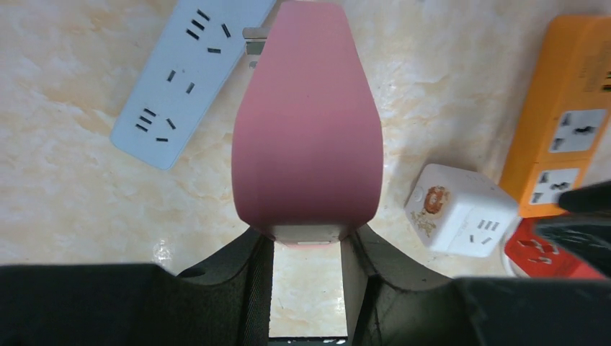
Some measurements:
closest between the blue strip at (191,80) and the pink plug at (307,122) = the pink plug
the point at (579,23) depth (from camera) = 203 millimetres
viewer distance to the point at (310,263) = 313 millimetres
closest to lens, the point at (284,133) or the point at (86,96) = the point at (284,133)
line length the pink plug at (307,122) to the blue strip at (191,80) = 136 millimetres
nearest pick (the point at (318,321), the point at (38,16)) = the point at (38,16)
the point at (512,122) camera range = 260 millimetres
